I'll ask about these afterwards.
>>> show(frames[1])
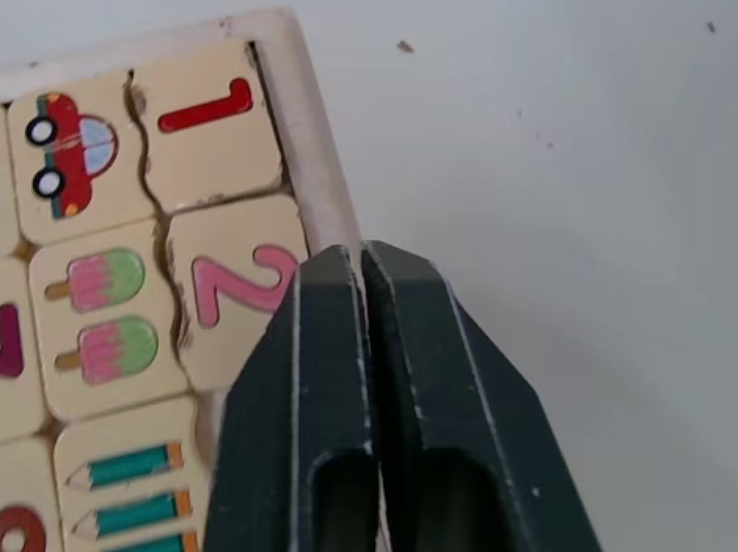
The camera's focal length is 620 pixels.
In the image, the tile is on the left.
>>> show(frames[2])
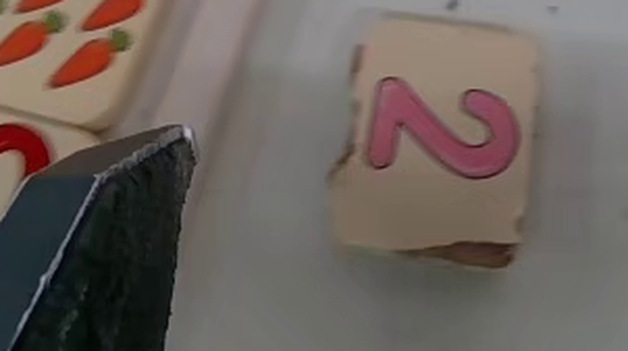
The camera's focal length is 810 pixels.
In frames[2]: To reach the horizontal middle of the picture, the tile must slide left.
